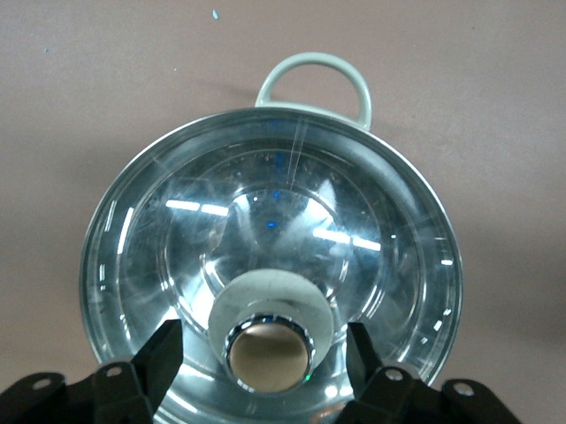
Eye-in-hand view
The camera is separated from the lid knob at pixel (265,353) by 15.1cm.
